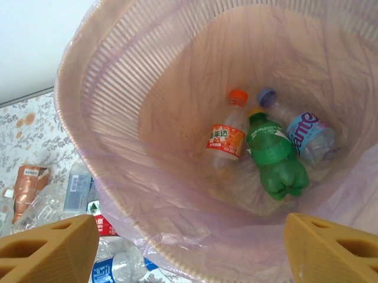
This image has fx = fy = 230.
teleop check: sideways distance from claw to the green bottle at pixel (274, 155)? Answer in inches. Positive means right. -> +4.7
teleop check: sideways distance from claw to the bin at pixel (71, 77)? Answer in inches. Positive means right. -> -3.8
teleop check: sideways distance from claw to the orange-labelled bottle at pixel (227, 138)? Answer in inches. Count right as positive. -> +2.3
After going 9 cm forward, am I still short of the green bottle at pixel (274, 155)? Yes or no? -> Yes
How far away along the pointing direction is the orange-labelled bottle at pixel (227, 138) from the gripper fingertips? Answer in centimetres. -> 25.8
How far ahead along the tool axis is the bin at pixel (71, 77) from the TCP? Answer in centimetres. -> 12.4
